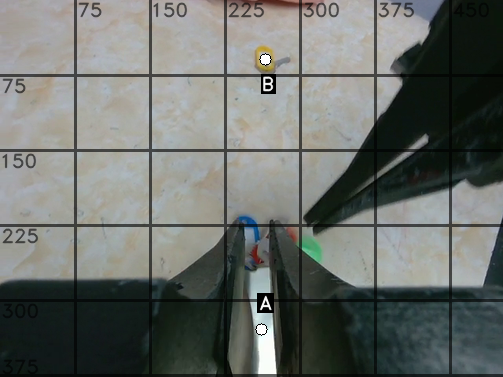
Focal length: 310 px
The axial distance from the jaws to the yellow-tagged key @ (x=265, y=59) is 291 mm.
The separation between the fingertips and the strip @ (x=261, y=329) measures 113 mm.
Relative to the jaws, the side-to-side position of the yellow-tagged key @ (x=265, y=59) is 8 mm to the right.
